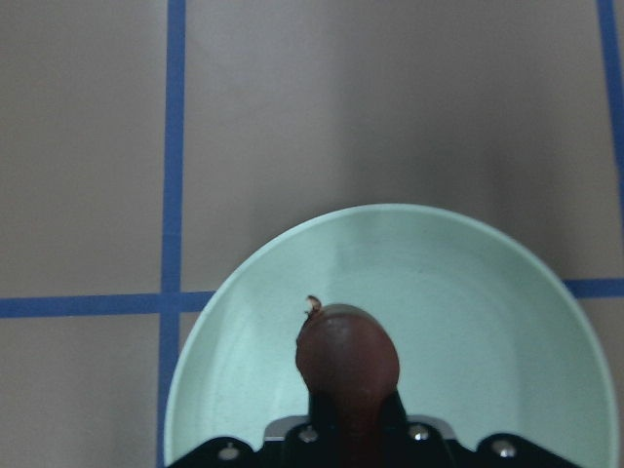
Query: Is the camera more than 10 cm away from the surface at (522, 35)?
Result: Yes
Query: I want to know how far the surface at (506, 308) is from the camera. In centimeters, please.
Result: Roughly 22.3 cm from the viewpoint.
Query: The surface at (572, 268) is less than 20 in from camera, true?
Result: Yes
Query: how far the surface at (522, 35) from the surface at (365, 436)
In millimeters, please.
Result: Around 231 mm, point to point.
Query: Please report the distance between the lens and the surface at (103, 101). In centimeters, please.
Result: About 24.1 cm.
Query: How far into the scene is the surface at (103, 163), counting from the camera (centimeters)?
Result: Estimated at 23.6 cm.
